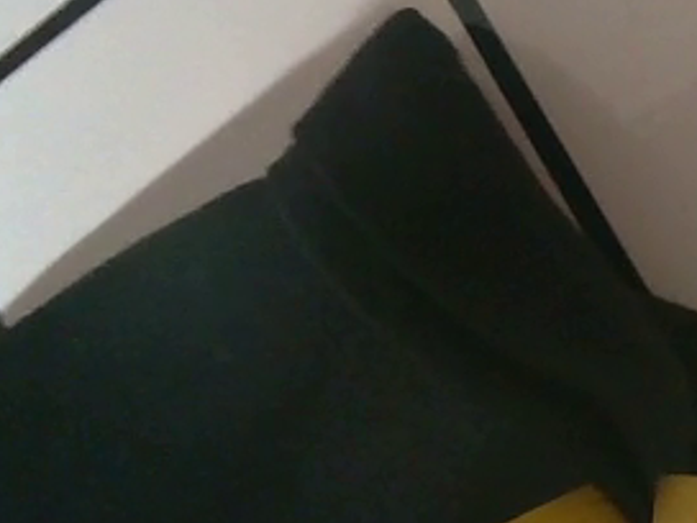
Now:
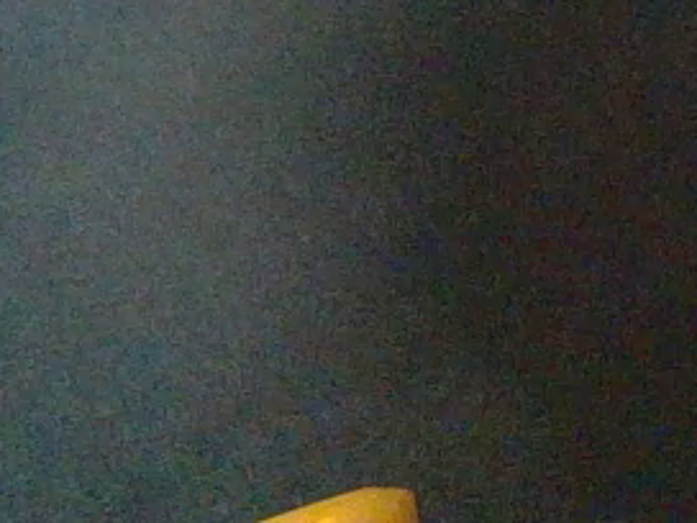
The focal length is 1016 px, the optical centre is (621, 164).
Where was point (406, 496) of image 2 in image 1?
on the gripper
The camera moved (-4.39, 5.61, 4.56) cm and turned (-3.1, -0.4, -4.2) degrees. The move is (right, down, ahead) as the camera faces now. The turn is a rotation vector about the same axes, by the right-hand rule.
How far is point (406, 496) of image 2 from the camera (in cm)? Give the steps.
Same point in image 1: it moves with the camera, so can't triangulate
Depth ≈ 8.9 cm
